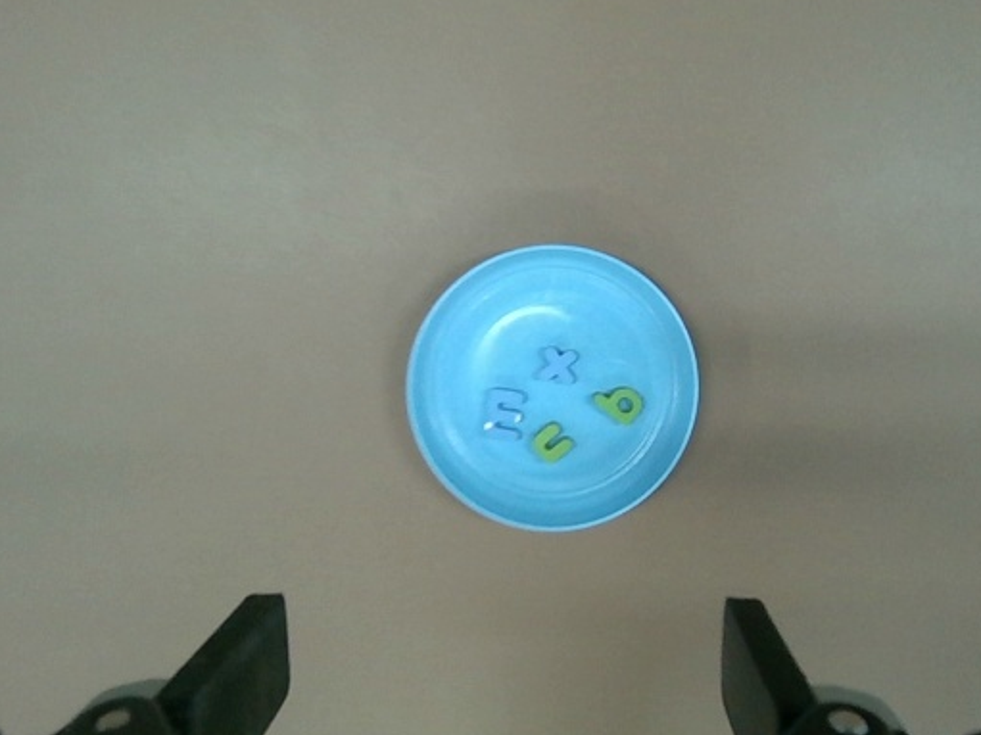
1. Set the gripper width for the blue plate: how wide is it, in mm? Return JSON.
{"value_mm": 203}
